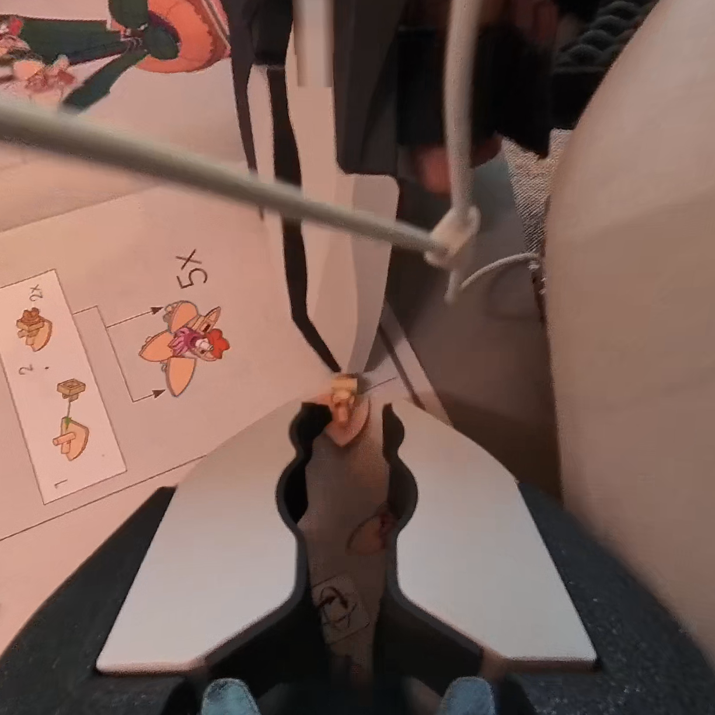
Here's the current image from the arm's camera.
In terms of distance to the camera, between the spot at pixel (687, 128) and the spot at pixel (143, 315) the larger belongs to the spot at pixel (143, 315).
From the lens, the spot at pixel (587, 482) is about 3 inches away.
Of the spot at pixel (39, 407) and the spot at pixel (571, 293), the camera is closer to the spot at pixel (571, 293).
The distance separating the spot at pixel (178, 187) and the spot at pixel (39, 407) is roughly 4 inches.
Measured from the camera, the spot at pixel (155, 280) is 6 inches away.
